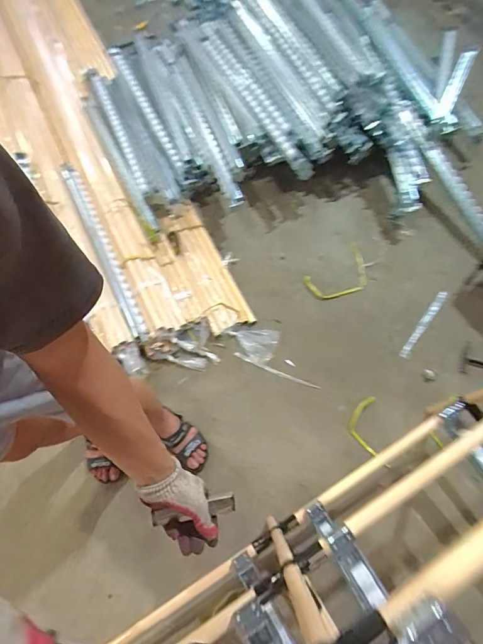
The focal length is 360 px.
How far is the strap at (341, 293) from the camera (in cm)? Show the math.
Endpoints: (312, 295), (368, 264)
Actual size: about 25.5 cm
Size in the image = sqrt((368 - 312)^2 + (295 - 264)^2) = 64 px
Distance = focal length * actual size / size in the image = 360 * 25.5 / 64 = 143.4 cm
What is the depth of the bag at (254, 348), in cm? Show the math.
Endpoints: (229, 333), (279, 333)
Actual size: about 19.0 cm
Size in the image = 279 - 229 = 50 px
Distance = focal length * actual size / size in the image = 360 * 19.0 / 50 = 136.8 cm
